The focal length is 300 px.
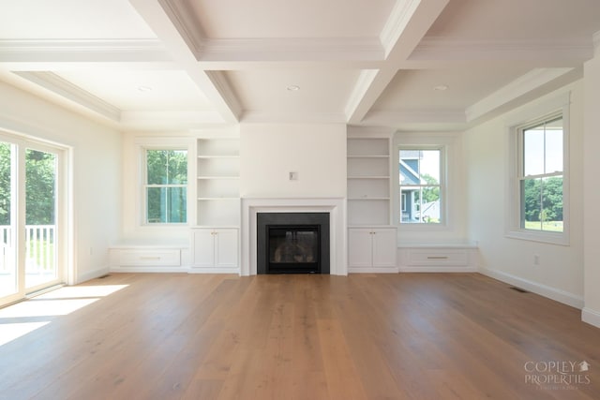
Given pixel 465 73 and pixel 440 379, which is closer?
pixel 440 379

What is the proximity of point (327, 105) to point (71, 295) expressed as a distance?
417 cm

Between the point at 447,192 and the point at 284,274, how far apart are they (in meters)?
3.28

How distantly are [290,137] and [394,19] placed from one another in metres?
2.71

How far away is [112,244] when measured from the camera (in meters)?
5.14

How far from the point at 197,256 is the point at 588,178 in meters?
4.99

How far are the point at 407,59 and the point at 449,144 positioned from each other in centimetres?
326

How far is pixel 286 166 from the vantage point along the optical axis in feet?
16.1

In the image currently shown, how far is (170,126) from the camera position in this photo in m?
4.99

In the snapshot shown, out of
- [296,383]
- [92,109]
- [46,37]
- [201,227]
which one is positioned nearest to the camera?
[296,383]

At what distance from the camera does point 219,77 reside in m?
3.36

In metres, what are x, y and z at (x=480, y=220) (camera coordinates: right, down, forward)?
(2.98, 0.34, 5.02)

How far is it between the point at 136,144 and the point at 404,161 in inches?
192

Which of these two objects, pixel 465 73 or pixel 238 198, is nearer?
pixel 465 73

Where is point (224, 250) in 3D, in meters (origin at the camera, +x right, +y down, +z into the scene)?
(-1.24, 0.83, 5.00)

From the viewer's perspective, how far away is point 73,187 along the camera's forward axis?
4312 millimetres

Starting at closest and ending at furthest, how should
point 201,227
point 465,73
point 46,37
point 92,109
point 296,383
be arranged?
point 296,383, point 46,37, point 465,73, point 92,109, point 201,227

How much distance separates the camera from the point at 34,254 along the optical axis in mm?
3857

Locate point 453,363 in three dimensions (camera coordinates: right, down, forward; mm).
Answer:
(1051, 1125, 2088)

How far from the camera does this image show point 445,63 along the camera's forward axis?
2.78 metres

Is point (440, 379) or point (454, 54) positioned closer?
point (440, 379)

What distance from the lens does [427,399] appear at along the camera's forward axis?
5.58 feet

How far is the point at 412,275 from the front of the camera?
4.80 meters
